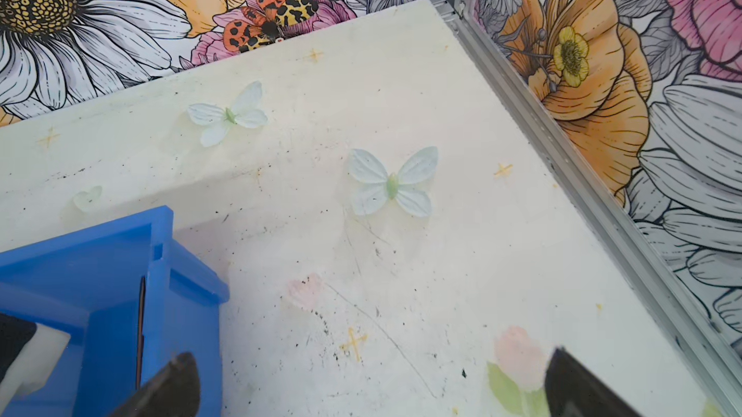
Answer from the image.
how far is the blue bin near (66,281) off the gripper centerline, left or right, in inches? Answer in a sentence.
The lateral offset of the blue bin near (66,281) from the gripper fingertips is 10.0 in to the left.

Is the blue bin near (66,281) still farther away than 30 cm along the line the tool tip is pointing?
Nope

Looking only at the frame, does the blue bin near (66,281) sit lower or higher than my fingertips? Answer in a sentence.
The blue bin near (66,281) is higher in the frame.

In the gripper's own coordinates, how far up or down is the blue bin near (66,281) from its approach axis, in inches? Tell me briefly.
Move 4.9 in down.

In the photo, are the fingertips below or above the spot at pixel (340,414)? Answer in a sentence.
The fingertips appear above the spot at pixel (340,414) in the photo.

